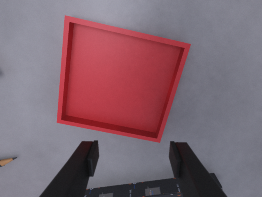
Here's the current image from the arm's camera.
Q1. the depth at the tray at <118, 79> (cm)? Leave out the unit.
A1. 19.1

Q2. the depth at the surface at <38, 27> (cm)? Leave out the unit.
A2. 17.7

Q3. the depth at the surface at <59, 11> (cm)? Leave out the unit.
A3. 17.2

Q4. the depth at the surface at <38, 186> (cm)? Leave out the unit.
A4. 24.9

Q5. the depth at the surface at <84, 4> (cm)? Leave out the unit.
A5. 16.9

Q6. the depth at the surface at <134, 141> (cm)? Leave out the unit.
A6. 22.1

